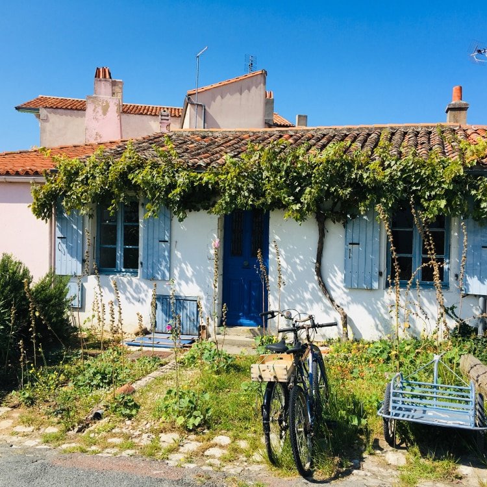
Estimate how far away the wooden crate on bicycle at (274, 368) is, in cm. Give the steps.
Endpoints: (250, 368), (293, 368)
Real size ≈ 33.4 cm
Size in pixels = 293 - 250 = 43 px
Focal length ≈ 460 px
Depth = focal length × real size / size in pixels = 460 × 33.4 / 43 = 357.3 cm
